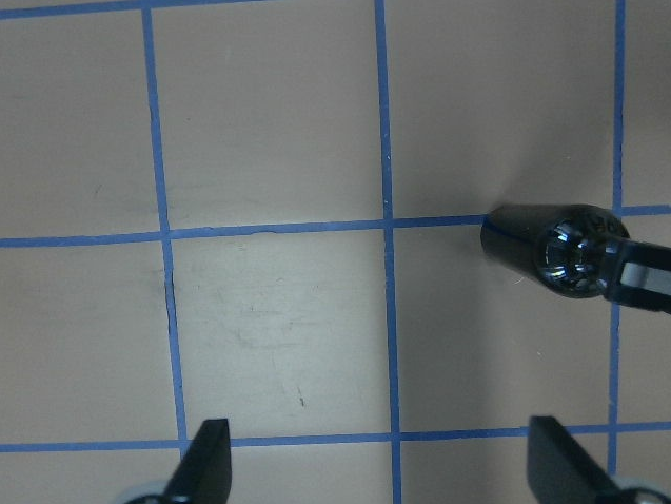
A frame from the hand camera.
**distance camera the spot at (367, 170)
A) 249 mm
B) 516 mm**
B)

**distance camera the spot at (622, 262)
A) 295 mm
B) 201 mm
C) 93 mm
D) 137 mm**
A)

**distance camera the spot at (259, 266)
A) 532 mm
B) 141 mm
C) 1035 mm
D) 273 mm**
A)

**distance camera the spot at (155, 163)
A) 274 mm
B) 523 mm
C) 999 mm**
B)

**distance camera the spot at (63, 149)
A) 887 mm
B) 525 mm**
B)

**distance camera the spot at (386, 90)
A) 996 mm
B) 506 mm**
B)

